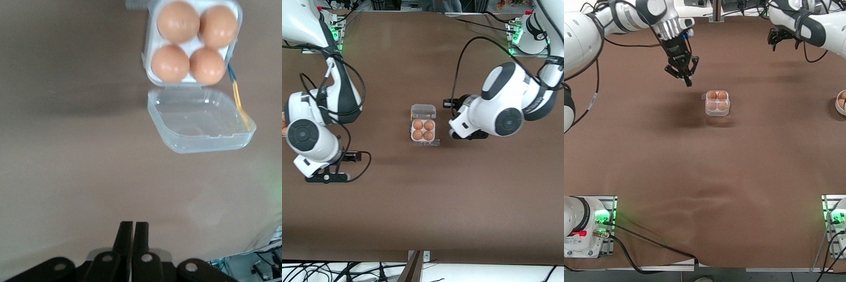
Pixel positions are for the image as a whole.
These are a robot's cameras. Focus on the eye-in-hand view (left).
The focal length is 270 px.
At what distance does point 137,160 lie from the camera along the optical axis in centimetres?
44.7

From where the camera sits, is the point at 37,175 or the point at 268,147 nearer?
the point at 37,175

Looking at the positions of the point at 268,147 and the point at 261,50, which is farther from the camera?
the point at 268,147

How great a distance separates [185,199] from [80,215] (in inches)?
8.50

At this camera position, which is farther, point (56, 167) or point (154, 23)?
point (56, 167)

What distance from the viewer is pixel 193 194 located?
0.550m

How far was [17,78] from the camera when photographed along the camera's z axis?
1.024 feet

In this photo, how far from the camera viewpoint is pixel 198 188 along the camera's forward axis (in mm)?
542

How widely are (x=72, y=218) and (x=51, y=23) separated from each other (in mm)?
353

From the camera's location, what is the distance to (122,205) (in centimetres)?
52.0

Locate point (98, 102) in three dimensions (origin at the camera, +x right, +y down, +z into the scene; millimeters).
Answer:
(-56, -52, 358)

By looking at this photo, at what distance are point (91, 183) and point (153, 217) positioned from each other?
0.183m

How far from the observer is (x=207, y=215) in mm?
621

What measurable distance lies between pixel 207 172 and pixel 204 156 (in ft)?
0.154

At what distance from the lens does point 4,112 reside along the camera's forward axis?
1.102 ft

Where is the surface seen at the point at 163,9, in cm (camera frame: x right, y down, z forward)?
(2.3, -13.0, 26.2)

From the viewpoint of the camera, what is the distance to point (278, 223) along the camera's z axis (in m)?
0.754
